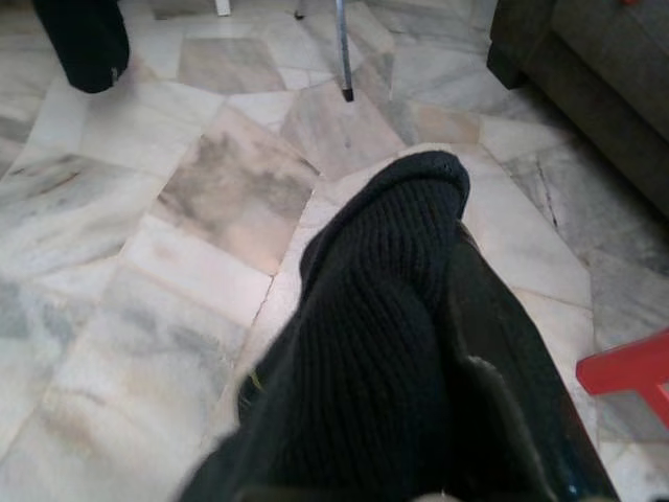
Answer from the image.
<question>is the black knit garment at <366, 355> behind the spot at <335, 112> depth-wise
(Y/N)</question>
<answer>N.</answer>
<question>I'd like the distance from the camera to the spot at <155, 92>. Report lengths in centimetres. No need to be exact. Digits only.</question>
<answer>103</answer>
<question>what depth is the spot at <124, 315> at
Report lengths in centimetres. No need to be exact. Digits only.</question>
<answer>75</answer>
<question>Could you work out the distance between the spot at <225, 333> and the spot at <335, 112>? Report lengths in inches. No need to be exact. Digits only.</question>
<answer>24</answer>
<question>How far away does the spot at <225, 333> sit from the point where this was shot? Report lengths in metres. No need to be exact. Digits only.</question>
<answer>0.75</answer>
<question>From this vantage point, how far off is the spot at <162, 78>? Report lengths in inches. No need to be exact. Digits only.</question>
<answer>42</answer>
